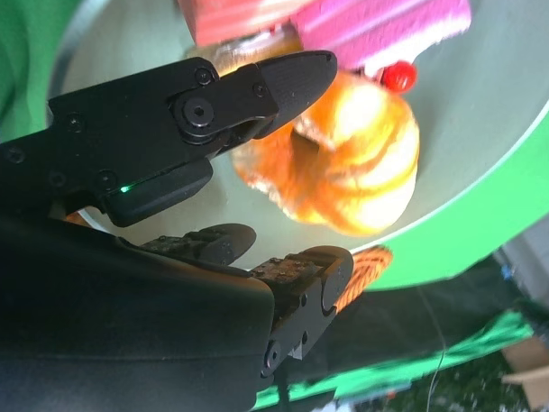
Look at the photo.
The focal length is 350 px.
the surface at [9, 88] camera depth (mm) = 177
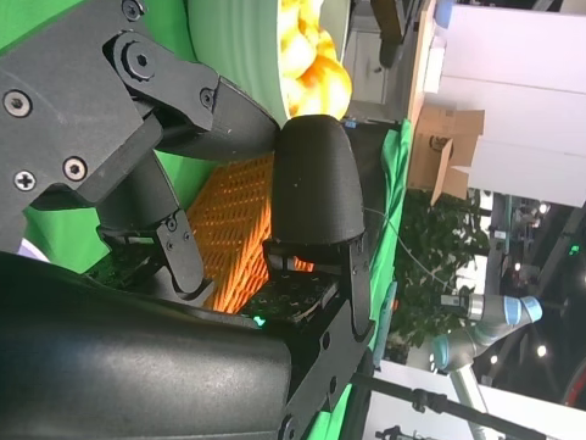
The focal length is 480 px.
the surface at [545, 26] camera depth (mm) = 2248
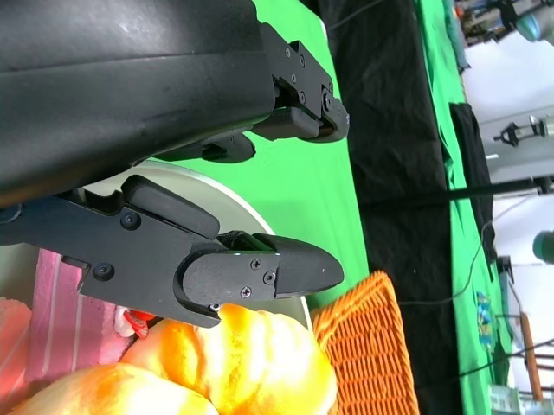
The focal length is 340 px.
the surface at [351, 277] camera depth (mm) = 448
